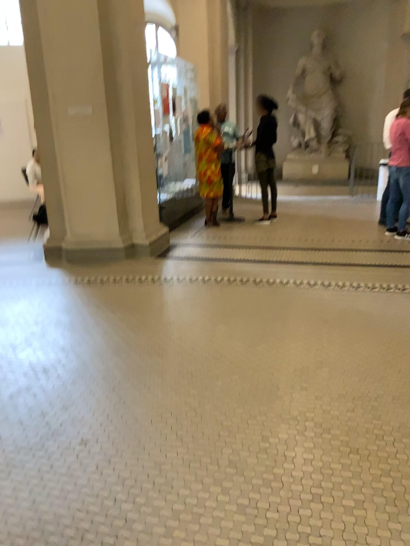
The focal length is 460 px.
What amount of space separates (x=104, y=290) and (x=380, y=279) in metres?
2.48

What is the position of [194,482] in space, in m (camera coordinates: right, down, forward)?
(-0.05, 0.86, 1.87)

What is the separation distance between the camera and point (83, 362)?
286cm

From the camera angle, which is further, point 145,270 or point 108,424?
point 145,270

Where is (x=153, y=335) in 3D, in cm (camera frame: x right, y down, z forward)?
(-37, 45, 321)

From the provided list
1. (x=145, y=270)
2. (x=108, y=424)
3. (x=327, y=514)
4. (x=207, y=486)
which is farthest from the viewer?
(x=145, y=270)

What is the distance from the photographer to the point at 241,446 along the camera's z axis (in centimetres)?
207

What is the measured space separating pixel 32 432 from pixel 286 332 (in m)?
1.74

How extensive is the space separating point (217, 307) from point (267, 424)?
1.54m

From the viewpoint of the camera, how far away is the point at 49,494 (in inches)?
72.0

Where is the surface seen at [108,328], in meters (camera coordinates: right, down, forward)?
(-0.71, 0.42, 3.35)

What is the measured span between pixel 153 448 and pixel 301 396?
84 cm

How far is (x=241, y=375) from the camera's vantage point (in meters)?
2.65

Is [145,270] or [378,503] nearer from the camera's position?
[378,503]

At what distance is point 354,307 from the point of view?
3588 millimetres

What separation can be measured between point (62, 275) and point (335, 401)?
10.4ft

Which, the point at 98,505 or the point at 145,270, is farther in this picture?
the point at 145,270

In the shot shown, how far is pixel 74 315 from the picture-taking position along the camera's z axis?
142 inches

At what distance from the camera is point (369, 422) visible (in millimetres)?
2199

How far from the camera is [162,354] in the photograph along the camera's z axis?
2.93 m

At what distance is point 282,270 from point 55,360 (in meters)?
2.32

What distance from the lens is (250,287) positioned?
13.4 feet

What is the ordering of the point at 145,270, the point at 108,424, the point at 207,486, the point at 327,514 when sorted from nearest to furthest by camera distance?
the point at 327,514 → the point at 207,486 → the point at 108,424 → the point at 145,270
